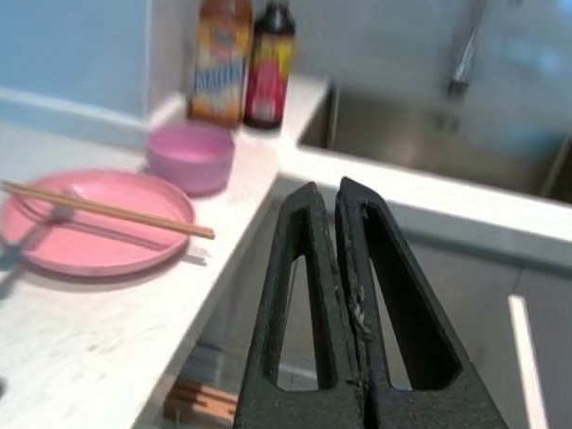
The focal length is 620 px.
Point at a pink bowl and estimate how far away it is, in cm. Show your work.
Position in the image: (175, 153)
Endpoints: (147, 151), (231, 166)
Apparent size = √((231 − 147)² + (166 − 151)²) = 85 px
True size ≈ 10.3 cm
Depth = focal length × true size / apparent size = 620 × 10.3 / 85 = 75.1 cm
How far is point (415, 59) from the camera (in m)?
1.33
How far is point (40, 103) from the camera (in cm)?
85.4
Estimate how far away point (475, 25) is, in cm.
125.2
